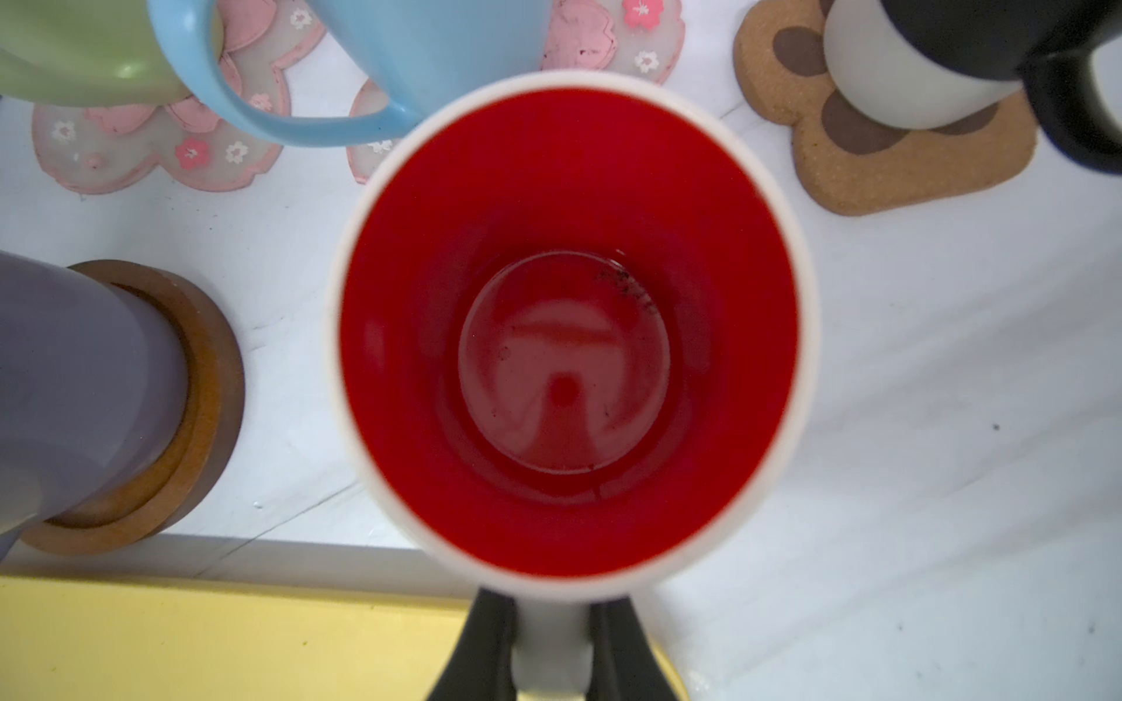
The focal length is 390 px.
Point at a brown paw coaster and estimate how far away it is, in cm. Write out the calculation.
Position in the image: (866, 166)
Edges: (733, 57), (994, 184)
Apparent size = sqrt((994 - 733)^2 + (184 - 57)^2) = 290 px
Real size: about 11.1 cm
Depth = focal length * real size / apparent size = 390 * 11.1 / 290 = 14.9 cm
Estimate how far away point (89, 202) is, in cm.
17.8
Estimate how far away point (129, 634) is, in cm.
15.4
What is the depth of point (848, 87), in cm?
15.1
